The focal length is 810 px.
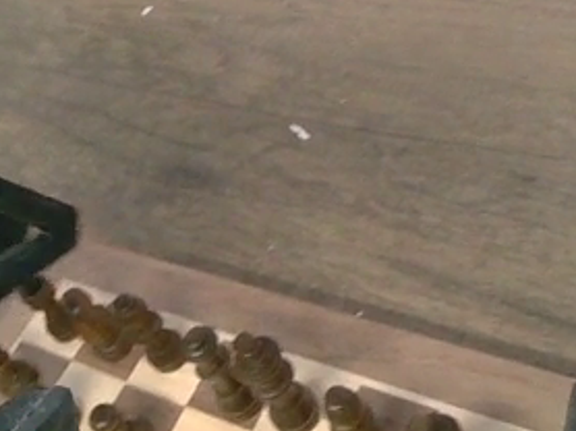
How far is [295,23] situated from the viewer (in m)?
0.483

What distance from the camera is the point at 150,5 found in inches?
21.48

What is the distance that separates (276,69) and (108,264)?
157 mm

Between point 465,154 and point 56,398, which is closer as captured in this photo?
point 56,398

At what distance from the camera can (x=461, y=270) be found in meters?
0.341

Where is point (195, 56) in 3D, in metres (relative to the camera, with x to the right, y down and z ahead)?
(-0.057, -0.098, 0.493)

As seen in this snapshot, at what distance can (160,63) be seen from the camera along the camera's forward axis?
500 millimetres

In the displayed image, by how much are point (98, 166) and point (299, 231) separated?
0.138 m

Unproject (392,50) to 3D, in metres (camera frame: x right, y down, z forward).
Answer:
(0.058, -0.091, 0.439)

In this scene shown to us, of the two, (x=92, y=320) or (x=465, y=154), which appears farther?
(x=465, y=154)

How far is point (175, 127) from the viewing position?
458mm

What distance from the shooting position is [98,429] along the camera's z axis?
0.956 feet

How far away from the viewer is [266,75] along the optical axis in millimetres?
460

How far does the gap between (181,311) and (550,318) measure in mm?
149

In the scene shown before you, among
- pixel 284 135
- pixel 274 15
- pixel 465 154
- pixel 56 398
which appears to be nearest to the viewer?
pixel 56 398

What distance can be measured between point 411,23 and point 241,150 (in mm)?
121

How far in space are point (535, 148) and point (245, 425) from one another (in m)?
0.180

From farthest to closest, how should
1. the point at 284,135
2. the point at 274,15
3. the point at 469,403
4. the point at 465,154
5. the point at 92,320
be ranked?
the point at 274,15, the point at 284,135, the point at 465,154, the point at 92,320, the point at 469,403

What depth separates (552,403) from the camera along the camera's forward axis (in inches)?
10.66

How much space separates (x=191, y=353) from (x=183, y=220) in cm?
14.5

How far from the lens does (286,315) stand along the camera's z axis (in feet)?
1.067

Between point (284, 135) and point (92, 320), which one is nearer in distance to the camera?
point (92, 320)

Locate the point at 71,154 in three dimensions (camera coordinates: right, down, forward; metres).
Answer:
(-0.125, -0.036, 0.471)
